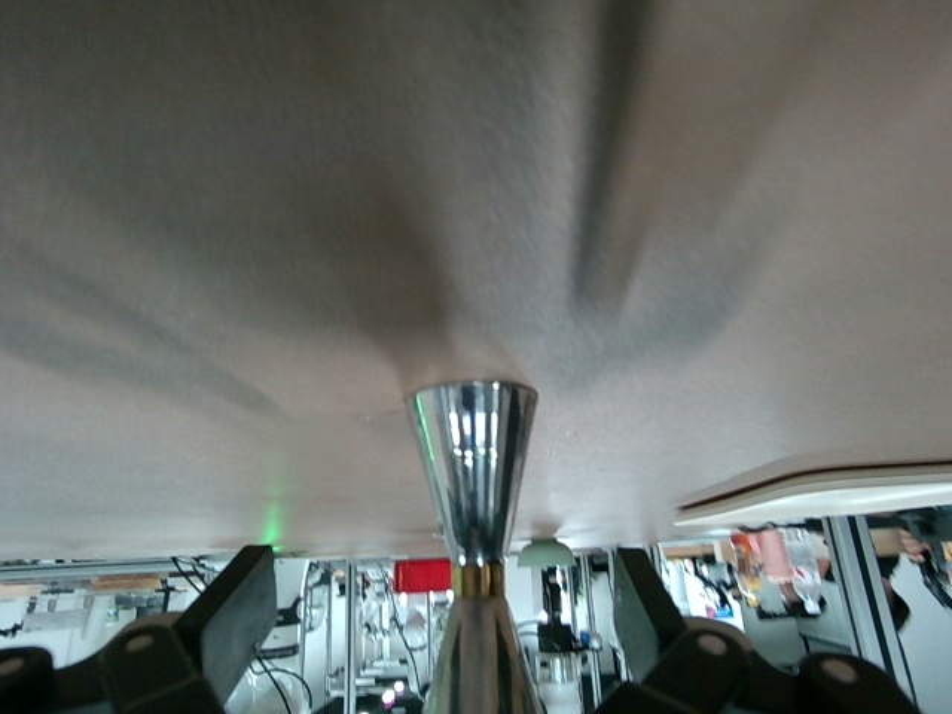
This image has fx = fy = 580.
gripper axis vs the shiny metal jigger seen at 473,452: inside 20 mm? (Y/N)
N

